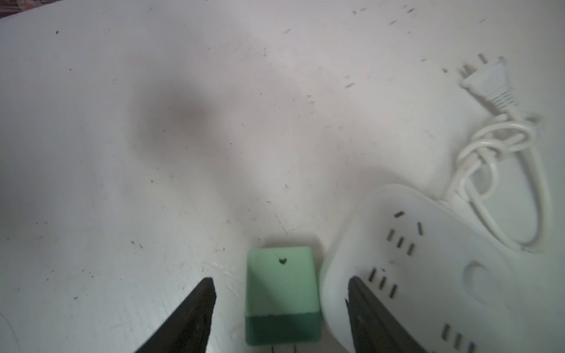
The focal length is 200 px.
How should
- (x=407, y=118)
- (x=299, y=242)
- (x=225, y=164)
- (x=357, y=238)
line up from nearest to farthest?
(x=357, y=238), (x=299, y=242), (x=225, y=164), (x=407, y=118)

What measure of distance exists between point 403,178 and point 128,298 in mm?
216

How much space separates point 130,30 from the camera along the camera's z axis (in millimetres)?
222

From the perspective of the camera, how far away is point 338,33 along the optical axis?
23.1 centimetres

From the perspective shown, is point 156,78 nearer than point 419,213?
No

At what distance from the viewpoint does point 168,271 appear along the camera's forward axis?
5.29 inches

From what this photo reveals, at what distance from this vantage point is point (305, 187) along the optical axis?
0.159 m

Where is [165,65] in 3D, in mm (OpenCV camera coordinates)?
(-120, -104, 204)

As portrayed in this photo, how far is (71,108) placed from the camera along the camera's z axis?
0.592 feet

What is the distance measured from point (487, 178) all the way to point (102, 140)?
0.329 metres

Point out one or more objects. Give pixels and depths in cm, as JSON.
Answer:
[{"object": "mint-green plug", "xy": [282, 293], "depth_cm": 10.9}, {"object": "white power strip", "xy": [428, 275], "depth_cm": 11.1}, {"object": "two-pin plug", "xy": [489, 79], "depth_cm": 18.0}]

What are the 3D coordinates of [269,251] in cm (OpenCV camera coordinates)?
(-0.7, 4.4, 11.9)

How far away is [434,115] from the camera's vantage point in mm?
189

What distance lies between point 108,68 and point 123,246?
0.566 ft

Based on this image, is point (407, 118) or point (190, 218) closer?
point (190, 218)

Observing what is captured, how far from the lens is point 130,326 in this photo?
0.401ft

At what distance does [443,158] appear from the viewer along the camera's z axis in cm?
17.2

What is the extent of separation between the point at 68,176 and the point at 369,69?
0.943 feet
